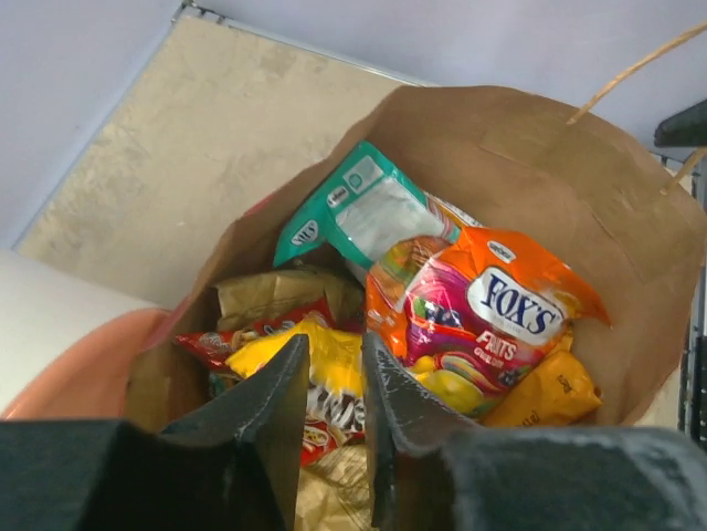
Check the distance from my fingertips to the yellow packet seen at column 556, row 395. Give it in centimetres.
About 20.5 cm.
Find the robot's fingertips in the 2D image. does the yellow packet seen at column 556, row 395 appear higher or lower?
Lower.
